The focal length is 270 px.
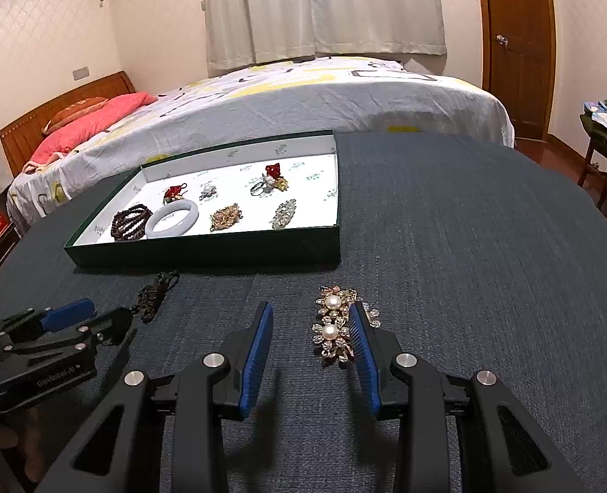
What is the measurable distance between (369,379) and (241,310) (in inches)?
5.05

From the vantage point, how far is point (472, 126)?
0.455 m

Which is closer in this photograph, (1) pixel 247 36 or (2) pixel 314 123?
(2) pixel 314 123

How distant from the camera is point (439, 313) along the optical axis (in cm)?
15.8

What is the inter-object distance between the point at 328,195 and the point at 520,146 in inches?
87.87

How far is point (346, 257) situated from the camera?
0.210 meters

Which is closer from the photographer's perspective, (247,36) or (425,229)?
(425,229)

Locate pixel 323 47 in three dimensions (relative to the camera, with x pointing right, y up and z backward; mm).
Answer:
(127, 1328, -1445)

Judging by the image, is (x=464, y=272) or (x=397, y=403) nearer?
(x=397, y=403)

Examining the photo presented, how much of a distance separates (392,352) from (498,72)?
232.8 cm

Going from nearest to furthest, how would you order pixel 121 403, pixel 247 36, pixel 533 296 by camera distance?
pixel 121 403
pixel 533 296
pixel 247 36

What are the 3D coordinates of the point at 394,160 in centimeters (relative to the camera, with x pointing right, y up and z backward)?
(12.4, 11.7, -34.0)

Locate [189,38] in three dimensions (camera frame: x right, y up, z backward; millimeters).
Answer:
(-881, 1573, -1460)

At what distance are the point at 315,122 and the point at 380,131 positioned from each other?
0.133 meters

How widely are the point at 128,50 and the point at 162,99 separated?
982 millimetres

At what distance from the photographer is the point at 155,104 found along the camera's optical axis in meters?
1.171

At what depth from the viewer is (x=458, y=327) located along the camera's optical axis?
14.6 centimetres

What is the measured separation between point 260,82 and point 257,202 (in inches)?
25.38

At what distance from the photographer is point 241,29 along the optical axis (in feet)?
4.537

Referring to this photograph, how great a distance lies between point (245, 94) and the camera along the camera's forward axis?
0.509 metres

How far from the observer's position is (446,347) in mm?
139

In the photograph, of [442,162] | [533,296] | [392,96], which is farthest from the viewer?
[392,96]

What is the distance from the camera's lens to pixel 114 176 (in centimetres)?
57.2
